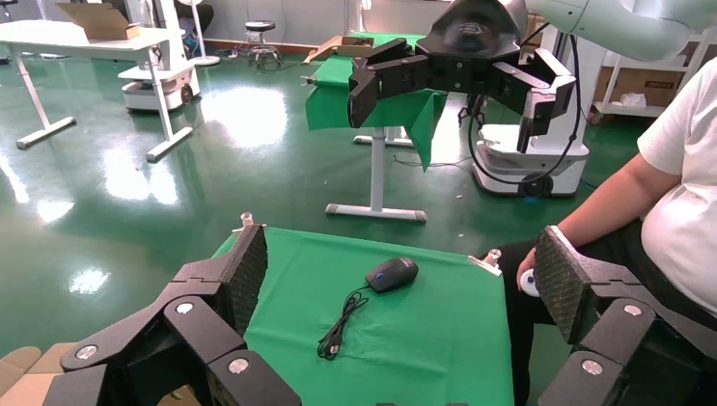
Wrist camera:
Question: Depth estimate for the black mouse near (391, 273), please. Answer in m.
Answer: 0.795 meters

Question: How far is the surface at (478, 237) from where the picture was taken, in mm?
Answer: 2415 millimeters

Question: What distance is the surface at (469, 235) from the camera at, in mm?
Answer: 2428 millimeters

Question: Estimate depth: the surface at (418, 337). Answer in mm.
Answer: 707 millimeters

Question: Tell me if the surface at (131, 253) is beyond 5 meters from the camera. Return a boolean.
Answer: false

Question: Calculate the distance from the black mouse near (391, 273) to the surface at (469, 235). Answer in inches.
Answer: 68.4 inches

